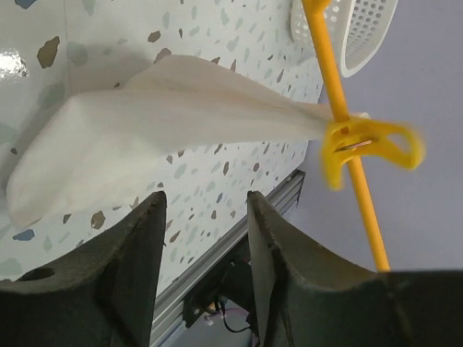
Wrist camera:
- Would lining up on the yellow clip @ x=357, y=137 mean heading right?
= yes
